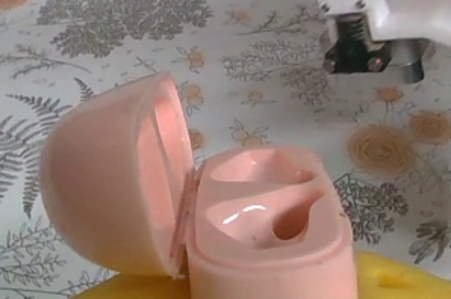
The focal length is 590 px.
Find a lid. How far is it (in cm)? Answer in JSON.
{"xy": [117, 157], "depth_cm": 6.4}
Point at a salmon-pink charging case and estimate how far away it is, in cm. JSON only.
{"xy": [255, 224], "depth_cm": 7.8}
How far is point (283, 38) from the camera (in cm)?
44.2
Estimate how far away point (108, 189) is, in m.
0.064
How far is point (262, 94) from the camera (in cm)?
39.2
